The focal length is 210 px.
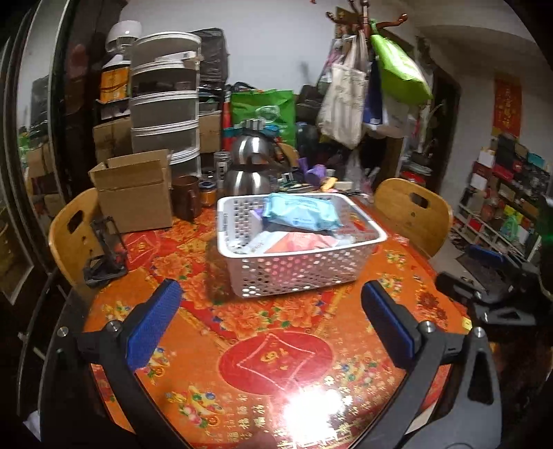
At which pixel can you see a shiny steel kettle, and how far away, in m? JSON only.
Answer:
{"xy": [251, 166], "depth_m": 0.569}

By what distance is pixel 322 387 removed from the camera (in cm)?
23.6

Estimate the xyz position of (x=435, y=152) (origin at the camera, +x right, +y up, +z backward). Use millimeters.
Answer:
(2090, 855, -2006)

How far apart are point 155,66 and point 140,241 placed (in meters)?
0.506

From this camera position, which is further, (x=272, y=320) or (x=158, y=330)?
(x=272, y=320)

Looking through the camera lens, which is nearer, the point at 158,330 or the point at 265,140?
the point at 158,330

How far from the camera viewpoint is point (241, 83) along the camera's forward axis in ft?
3.998

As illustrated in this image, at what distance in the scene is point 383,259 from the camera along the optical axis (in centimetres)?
49.3

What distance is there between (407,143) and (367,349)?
2545 mm

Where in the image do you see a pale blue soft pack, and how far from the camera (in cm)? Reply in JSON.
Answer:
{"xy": [301, 212], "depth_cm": 40.3}

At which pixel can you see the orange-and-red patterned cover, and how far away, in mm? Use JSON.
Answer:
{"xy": [263, 349], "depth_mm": 295}

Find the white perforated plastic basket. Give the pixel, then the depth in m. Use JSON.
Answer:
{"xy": [297, 257], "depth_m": 0.326}

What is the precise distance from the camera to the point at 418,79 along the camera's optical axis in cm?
57.9

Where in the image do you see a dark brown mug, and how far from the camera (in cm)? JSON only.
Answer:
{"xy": [185, 199], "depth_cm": 57.4}

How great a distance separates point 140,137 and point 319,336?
69.8 centimetres

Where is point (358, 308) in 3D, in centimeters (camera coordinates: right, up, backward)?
(17.1, -17.3, -36.5)

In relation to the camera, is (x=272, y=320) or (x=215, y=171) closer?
(x=272, y=320)

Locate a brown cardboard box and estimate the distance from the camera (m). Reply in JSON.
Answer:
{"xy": [135, 190], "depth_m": 0.470}

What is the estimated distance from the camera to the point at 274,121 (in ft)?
3.734

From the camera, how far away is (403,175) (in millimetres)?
2085

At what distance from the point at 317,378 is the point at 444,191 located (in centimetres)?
365.9

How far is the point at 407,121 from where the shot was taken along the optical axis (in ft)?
2.857

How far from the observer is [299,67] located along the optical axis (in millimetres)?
1297
